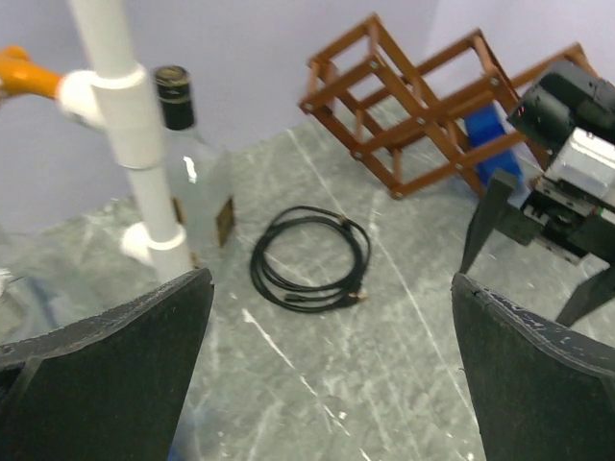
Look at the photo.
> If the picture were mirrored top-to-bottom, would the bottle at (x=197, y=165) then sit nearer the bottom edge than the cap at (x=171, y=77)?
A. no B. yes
A
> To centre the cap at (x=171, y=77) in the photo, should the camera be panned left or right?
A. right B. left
B
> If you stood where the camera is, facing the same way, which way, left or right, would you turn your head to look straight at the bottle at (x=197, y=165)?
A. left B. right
A
